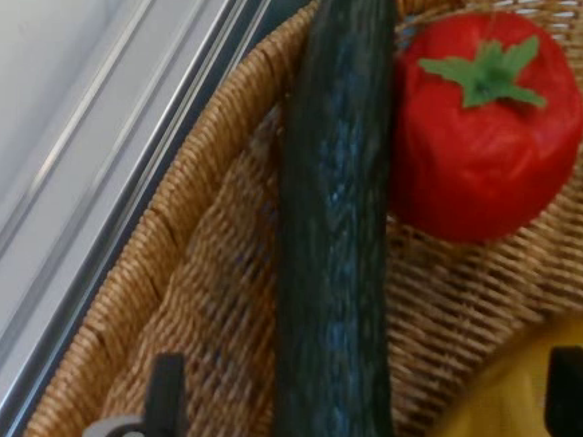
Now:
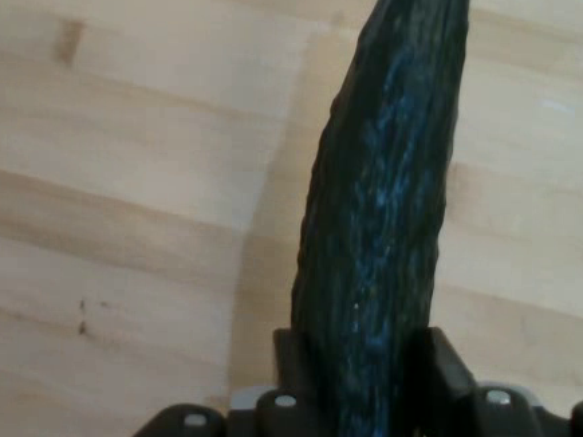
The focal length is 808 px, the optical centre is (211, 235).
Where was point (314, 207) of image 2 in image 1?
moved
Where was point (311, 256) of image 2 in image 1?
moved
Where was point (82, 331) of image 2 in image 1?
out of view
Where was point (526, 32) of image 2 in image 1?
out of view
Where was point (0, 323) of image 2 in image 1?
out of view
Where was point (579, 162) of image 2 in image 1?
out of view
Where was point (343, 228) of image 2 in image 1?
moved
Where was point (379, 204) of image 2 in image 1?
moved
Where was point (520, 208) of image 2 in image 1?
out of view
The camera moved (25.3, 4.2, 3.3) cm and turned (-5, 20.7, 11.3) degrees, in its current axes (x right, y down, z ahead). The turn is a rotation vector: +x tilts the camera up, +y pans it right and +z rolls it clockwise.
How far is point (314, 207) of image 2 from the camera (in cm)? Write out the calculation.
Same point in image 1: it moved, so can't triangulate
Depth ~ 18.2 cm
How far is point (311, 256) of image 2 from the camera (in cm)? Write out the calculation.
Same point in image 1: it moved, so can't triangulate
Depth ~ 17.9 cm
